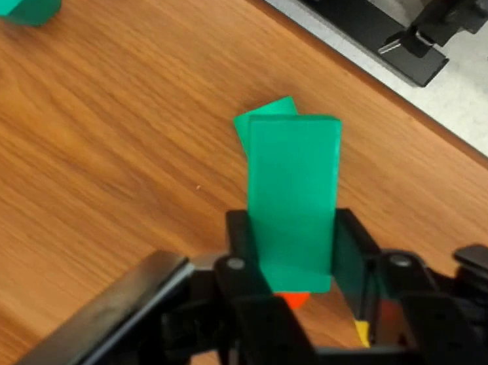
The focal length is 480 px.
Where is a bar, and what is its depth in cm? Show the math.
Position in the image: (293, 176)
Edges: (247, 197), (336, 203)
Apparent size = sqrt((336 - 247)^2 + (203 - 197)^2) = 89 px
True size ≈ 3.0 cm
Distance from the camera = focal length * true size / apparent size = 480 * 3.0 / 89 = 16.2 cm
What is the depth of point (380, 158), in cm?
28.8
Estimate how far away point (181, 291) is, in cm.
12.2
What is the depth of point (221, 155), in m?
0.298
